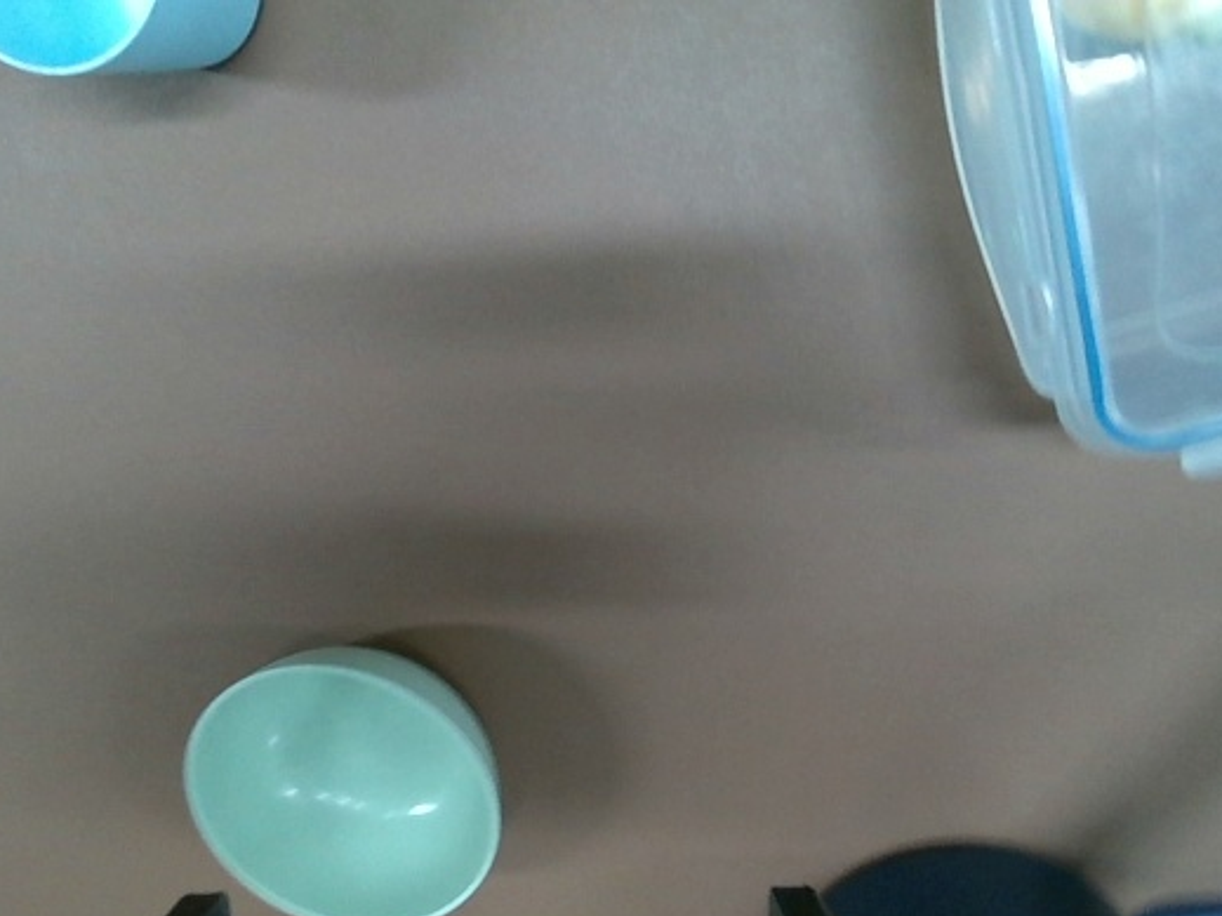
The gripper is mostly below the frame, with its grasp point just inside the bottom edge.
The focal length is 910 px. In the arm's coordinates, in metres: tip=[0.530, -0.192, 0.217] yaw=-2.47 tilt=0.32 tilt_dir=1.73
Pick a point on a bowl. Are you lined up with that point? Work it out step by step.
Bowl: at (342, 790)
Spot straight below the gripper: (618, 507)
Gap right in the picture: about -0.129 m
Gap up in the picture: about -0.146 m
Picture right, in the arm's axes = (cos(yaw), sin(yaw)) = (cos(-2.47), sin(-2.47)) = (-0.783, -0.622)
Picture up, in the arm's axes = (-sin(yaw), cos(yaw)) = (0.622, -0.783)
Move = gap right * picture right + gap up * picture up = -0.129 * (-0.783, -0.622) + (-0.146) * (0.622, -0.783) = (0.010, 0.195) m
Goal = tip + move = (0.530, -0.192) + (0.010, 0.195) = (0.540, 0.003) m
Length of the move = sqrt(0.010^2 + 0.195^2) = 0.195 m
Lined up (within 0.02 m)? 0.195 >= 0.02, so no
